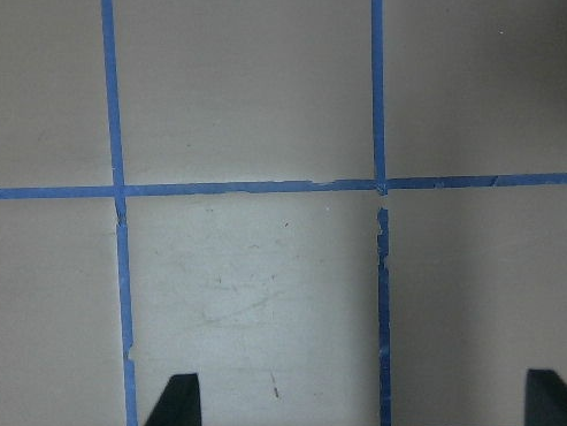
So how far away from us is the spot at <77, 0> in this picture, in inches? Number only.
18.8
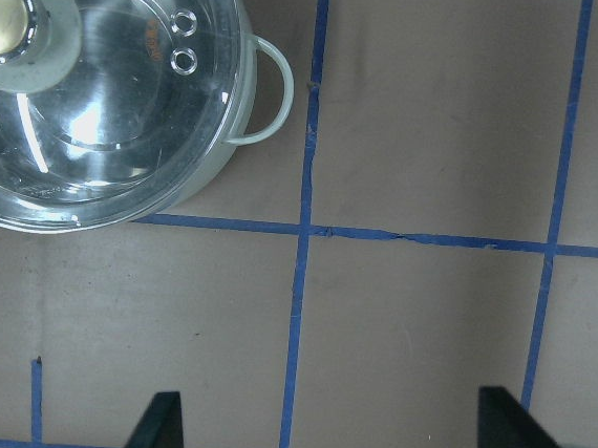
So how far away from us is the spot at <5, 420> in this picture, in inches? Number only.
18.7
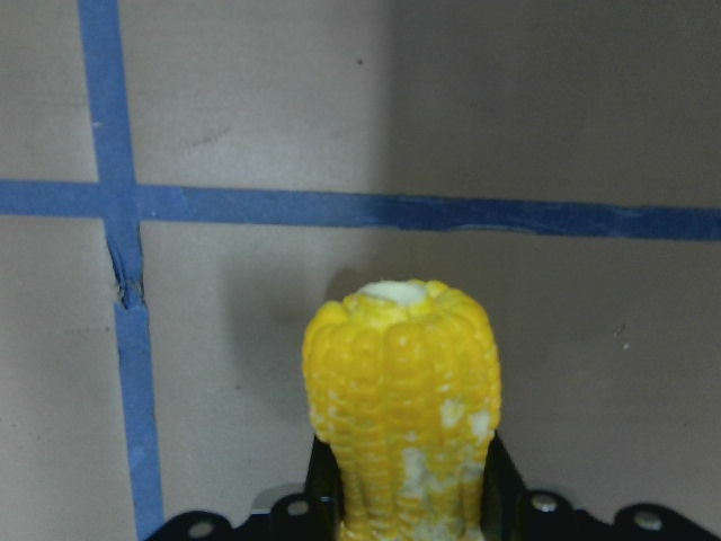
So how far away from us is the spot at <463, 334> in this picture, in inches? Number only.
5.2
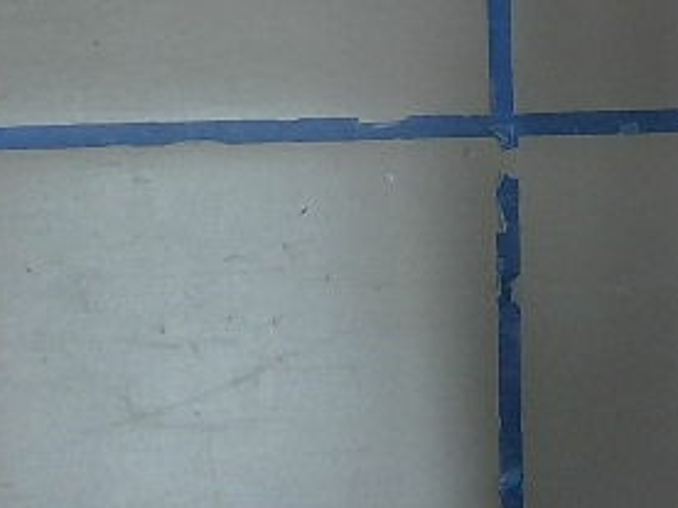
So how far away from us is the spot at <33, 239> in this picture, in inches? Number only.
19.7
